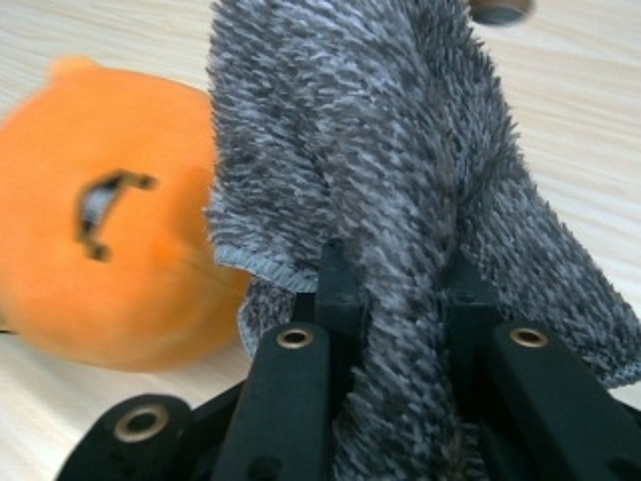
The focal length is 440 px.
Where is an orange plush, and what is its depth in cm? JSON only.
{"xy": [81, 235], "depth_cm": 15.3}
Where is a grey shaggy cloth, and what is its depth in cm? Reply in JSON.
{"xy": [373, 159], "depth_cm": 7.9}
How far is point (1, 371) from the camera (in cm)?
22.8
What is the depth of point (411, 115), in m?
0.080
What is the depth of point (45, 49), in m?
0.376
